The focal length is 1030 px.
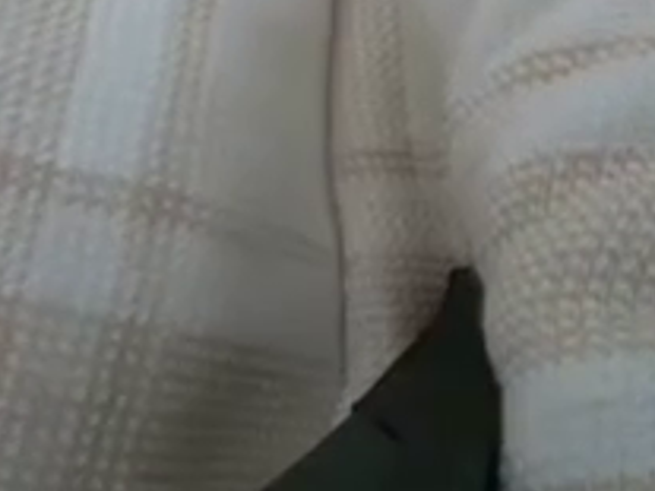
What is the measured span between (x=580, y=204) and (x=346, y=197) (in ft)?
0.112

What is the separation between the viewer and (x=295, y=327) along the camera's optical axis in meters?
0.104

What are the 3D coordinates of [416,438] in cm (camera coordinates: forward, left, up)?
(7.1, -0.6, -1.3)

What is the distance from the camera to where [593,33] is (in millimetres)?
81

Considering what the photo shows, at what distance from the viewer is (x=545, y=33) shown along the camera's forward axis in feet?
0.272

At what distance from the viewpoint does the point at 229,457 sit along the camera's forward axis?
0.338 ft

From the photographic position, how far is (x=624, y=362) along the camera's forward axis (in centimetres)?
7.1

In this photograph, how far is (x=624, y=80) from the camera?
7.8 cm

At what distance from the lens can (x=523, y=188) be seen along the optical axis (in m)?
0.079

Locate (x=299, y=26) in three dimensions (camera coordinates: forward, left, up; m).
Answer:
(0.105, 0.003, 0.022)

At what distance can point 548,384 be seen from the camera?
72 millimetres

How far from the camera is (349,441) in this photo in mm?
71

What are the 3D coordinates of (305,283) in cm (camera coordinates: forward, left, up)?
(10.5, 0.2, -0.4)

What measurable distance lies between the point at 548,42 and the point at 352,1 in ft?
0.102
